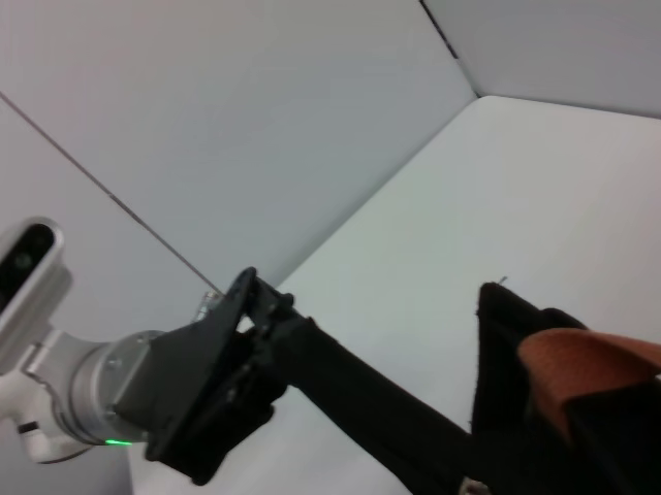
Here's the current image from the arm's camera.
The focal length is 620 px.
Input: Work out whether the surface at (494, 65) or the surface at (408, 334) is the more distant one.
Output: surface at (494, 65)
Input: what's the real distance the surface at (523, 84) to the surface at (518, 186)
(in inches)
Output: 6.5
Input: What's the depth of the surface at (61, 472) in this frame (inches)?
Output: 29.4
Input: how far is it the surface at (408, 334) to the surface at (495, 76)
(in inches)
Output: 14.1
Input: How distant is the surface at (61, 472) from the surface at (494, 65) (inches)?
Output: 27.3
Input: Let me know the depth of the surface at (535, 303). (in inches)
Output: 18.9
